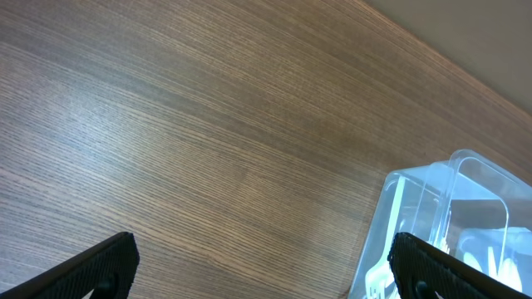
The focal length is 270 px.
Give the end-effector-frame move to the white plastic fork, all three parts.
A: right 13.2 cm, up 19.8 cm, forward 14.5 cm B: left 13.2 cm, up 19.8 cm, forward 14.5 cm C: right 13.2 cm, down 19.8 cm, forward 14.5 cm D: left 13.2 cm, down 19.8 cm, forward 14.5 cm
C

